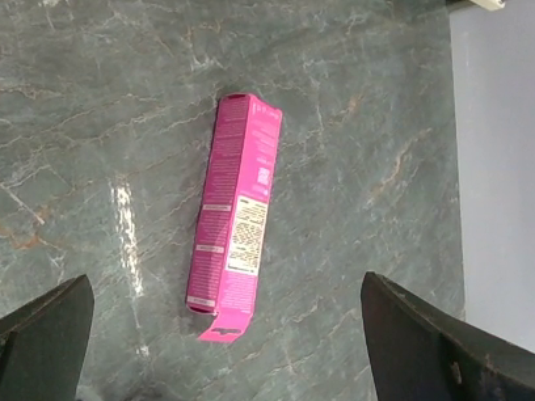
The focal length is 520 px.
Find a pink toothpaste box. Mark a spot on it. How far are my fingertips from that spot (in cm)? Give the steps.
Where the fingertips would meet: at (225, 289), depth ≈ 14.9 cm
Pink toothpaste box: at (240, 173), depth ≈ 36.5 cm
Forward = object depth - fingertip depth = 36.5 - 14.9 = 21.6 cm
Right of the fingertips ≈ 0.8 cm
Down from the fingertips ≈ -5.5 cm
Total distance = √(forward² + right² + down²) = √(21.6² + 0.8² + (-5.5)²) = 22.3 cm
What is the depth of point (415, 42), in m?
0.624
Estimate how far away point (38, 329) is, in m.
0.108
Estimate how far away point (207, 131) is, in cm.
38.6
